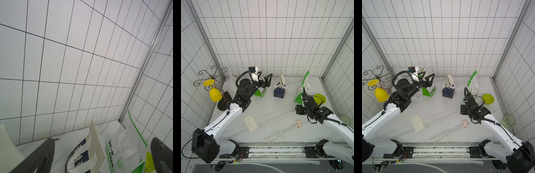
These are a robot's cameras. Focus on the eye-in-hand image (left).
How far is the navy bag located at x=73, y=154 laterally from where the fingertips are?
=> 9.6 cm left, roughly.
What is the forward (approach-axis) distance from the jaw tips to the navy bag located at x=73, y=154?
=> Roughly 14.5 cm.
